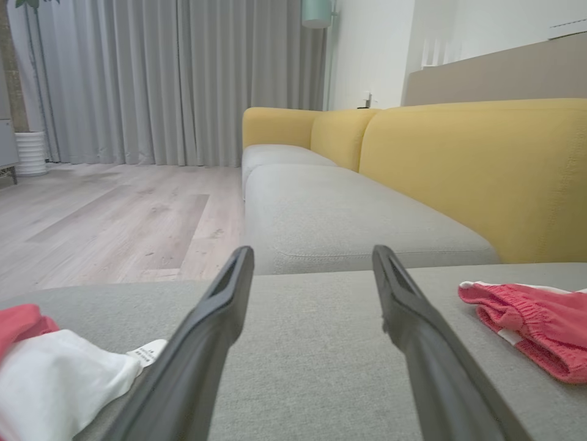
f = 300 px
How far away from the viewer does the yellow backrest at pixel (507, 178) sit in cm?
I'd estimate 70.2cm.
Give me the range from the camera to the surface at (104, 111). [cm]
The surface at (104, 111) sits about 326.3cm away.
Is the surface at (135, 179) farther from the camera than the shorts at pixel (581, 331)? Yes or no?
Yes.
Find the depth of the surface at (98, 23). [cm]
Roughly 304.1cm.
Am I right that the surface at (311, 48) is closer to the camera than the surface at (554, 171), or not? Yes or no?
No.
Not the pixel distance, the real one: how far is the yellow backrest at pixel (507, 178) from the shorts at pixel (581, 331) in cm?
Close to 58.5cm.
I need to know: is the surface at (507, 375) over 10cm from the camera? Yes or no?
Yes.
